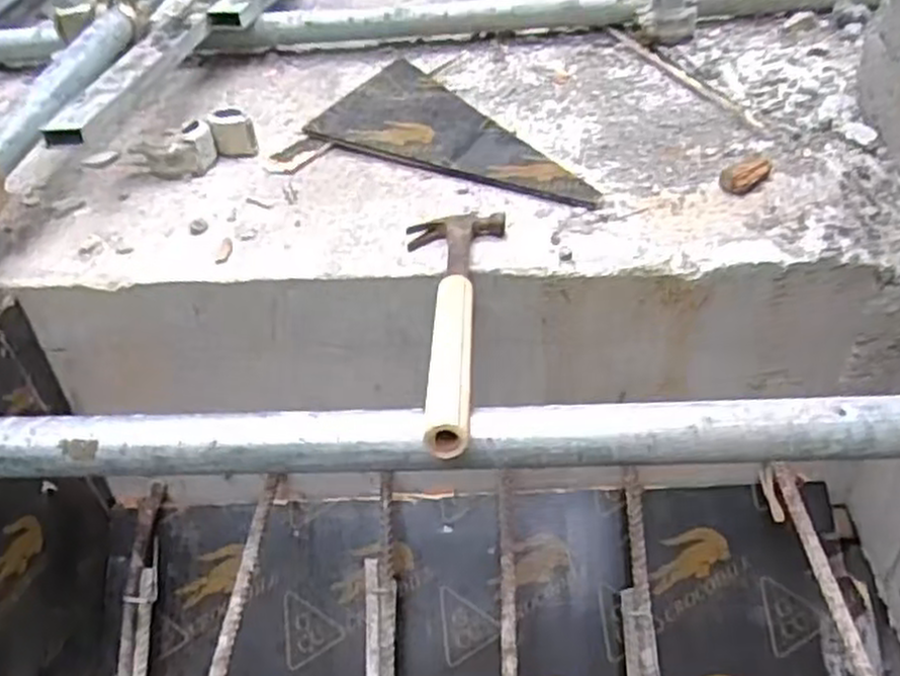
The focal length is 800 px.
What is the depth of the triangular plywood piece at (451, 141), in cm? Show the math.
Edge pixels: (304, 126), (600, 203)
Actual size: about 38.5 cm
Size in pixels = sqrt((600 - 304)^2 + (203 - 126)^2) = 306 px
Depth = focal length * actual size / size in pixels = 800 * 38.5 / 306 = 100.7 cm
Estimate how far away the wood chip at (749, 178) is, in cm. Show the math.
Edge pixels: (721, 187), (772, 164)
Actual size: about 6.3 cm
Size in pixels = sqrt((772 - 721)^2 + (187 - 164)^2) = 56 px
Depth = focal length * actual size / size in pixels = 800 * 6.3 / 56 = 90.0 cm
